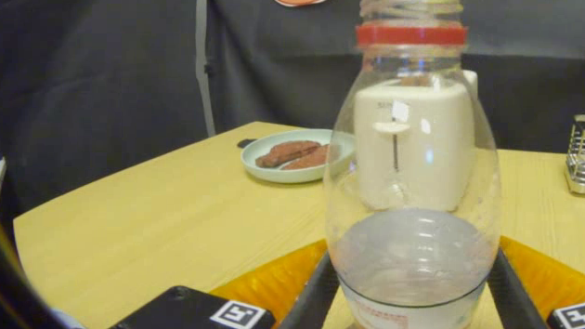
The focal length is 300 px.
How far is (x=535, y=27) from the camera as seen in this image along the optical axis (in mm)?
376

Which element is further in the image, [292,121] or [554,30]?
[292,121]

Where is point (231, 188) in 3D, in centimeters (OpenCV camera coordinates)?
(-10.3, 4.5, 49.9)

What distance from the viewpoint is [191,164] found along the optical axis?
642 mm

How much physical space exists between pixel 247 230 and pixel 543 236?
0.339m

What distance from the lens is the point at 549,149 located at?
0.440 metres

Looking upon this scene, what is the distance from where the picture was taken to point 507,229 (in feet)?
0.861

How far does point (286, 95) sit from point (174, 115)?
487 millimetres

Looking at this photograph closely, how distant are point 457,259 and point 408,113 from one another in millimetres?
59

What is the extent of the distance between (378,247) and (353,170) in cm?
3.1

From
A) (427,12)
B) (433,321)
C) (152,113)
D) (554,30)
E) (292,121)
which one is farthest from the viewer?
(152,113)

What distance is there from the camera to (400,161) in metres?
0.084

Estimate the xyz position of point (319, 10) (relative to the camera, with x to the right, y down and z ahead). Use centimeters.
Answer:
(4.1, -44.9, 70.0)

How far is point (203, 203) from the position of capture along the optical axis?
1.519ft

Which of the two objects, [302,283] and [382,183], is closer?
[382,183]

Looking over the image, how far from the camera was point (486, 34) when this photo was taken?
0.449 meters

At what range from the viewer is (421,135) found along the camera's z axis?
0.080 metres

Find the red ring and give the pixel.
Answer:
[411, 36]
